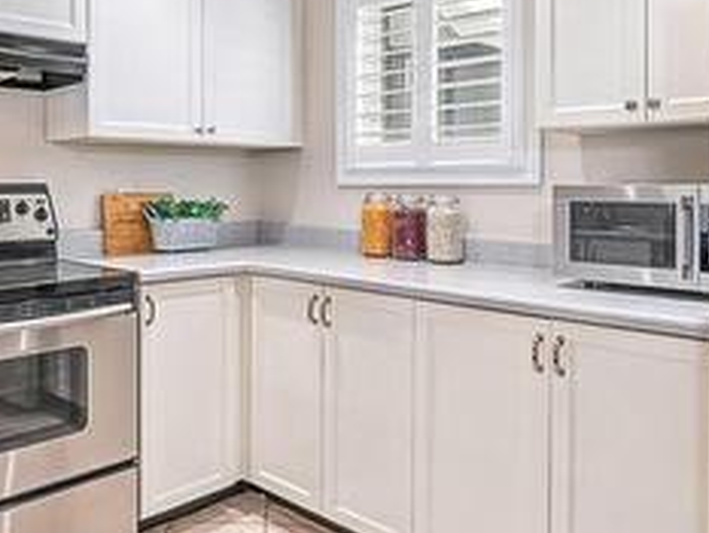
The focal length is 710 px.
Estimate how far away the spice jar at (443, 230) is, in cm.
271.7
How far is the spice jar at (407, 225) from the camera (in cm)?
284.8
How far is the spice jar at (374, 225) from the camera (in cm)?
294.5
